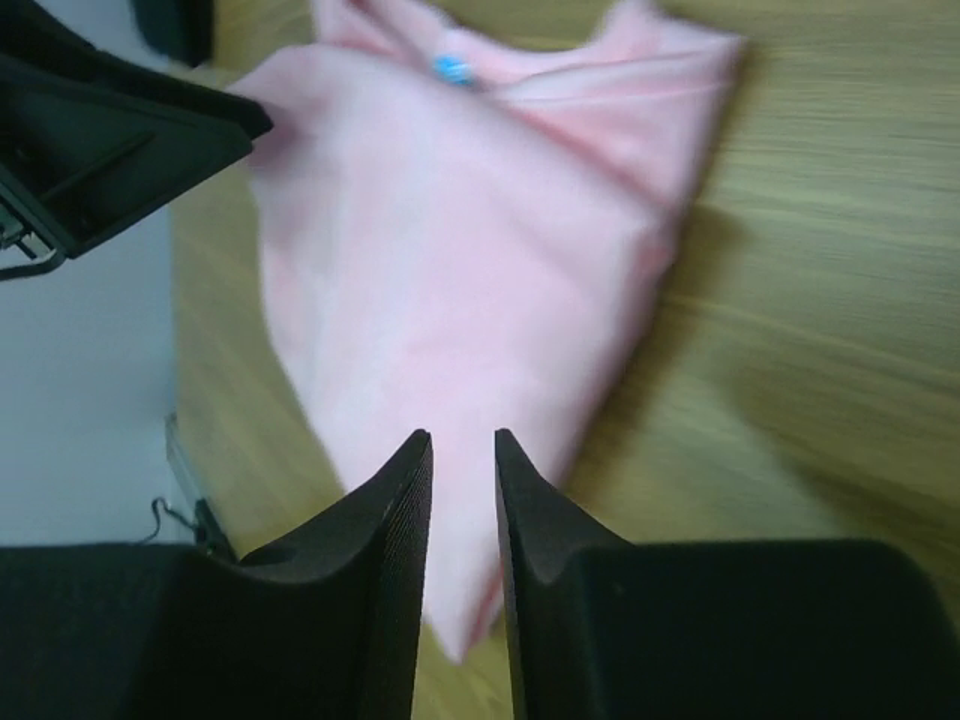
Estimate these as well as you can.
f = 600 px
The gap between the jaw tips and the pink cloth @ (468, 240) is about 3 inches.
